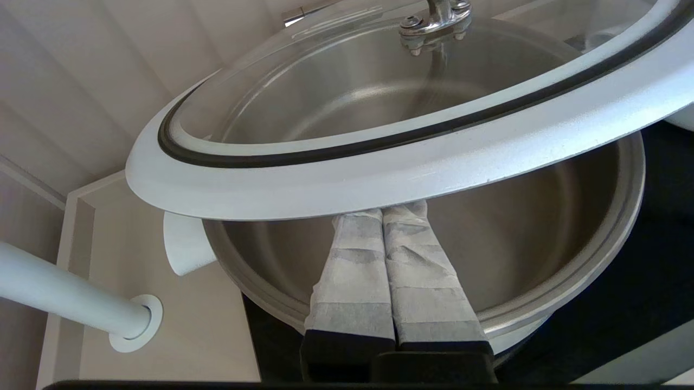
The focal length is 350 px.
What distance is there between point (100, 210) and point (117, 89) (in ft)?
0.513

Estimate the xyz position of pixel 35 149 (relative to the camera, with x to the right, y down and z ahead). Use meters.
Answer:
(-0.380, -0.061, 0.424)

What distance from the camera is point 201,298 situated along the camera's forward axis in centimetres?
35.5

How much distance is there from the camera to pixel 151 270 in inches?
15.13

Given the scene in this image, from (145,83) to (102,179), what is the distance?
0.140 m

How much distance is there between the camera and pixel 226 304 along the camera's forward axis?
1.137 feet

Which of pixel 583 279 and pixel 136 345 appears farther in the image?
pixel 136 345

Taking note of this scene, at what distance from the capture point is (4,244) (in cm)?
23.6

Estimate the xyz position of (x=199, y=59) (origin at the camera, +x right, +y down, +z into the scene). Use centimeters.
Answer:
(-18.0, -17.2, 42.6)

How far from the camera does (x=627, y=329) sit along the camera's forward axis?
27.9 centimetres

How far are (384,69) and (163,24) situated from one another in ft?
0.820

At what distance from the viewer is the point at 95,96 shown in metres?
0.411

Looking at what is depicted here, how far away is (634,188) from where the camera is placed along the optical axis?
205 mm

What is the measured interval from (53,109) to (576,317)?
1.903 feet

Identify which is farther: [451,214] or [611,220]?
[451,214]

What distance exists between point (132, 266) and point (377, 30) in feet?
1.218

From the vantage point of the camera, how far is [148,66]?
1.348 feet

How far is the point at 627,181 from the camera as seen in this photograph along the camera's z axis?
21.1 cm

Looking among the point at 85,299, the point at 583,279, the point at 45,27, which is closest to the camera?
the point at 583,279

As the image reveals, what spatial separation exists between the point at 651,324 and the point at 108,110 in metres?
0.594

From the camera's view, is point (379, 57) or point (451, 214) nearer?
point (451, 214)

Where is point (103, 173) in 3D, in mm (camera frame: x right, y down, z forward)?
(-332, -36, 476)

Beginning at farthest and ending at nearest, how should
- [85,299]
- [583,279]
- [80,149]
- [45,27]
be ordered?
1. [80,149]
2. [45,27]
3. [85,299]
4. [583,279]
